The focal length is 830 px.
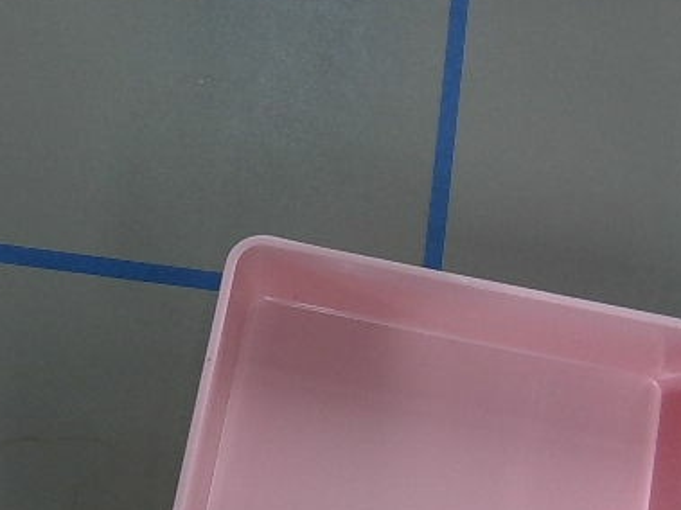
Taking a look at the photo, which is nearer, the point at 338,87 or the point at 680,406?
the point at 680,406

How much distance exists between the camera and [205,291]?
0.433m

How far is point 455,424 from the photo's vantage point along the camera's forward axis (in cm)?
43.4

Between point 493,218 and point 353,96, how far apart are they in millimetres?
101

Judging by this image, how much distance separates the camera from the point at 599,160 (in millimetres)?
474

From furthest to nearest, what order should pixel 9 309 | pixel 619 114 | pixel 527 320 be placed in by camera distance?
1. pixel 619 114
2. pixel 9 309
3. pixel 527 320

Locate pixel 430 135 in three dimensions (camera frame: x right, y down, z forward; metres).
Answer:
(0.049, -0.065, 0.465)

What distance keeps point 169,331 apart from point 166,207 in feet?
0.219

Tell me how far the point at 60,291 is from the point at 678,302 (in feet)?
1.081

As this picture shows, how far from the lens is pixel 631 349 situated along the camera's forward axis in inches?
15.89

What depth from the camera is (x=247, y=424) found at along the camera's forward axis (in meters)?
0.421

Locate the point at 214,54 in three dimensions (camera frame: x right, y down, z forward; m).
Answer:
(-0.070, -0.111, 0.458)

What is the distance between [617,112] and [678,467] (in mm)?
193

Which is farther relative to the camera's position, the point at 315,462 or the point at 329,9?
the point at 329,9

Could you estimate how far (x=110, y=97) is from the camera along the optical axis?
0.447m

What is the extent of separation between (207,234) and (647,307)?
239 mm

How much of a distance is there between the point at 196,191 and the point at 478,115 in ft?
0.527

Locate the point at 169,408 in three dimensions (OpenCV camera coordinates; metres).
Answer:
(-0.088, 0.079, 0.420)

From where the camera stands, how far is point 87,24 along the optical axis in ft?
1.486

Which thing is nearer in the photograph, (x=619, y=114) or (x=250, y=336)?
(x=250, y=336)

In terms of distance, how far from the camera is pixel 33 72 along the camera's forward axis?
0.444 m

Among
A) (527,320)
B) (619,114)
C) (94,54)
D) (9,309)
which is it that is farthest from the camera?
(619,114)

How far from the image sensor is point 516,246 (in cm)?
45.9
